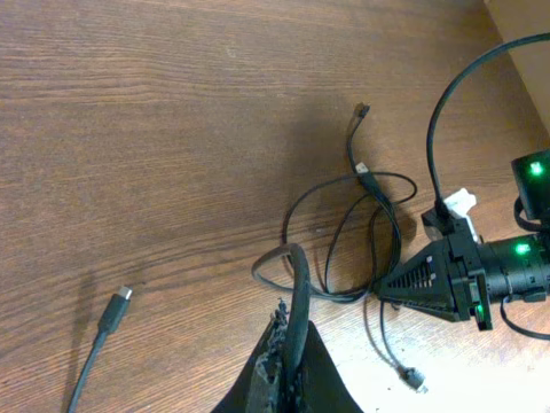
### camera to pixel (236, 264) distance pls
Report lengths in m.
~0.32 meters.

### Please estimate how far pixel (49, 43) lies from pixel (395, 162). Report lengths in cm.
~38 centimeters.

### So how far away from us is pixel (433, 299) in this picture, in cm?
~34 centimeters.

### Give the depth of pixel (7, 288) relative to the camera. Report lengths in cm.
~25 centimeters.

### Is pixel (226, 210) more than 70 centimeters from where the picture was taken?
No.

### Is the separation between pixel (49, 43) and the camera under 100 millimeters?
No.

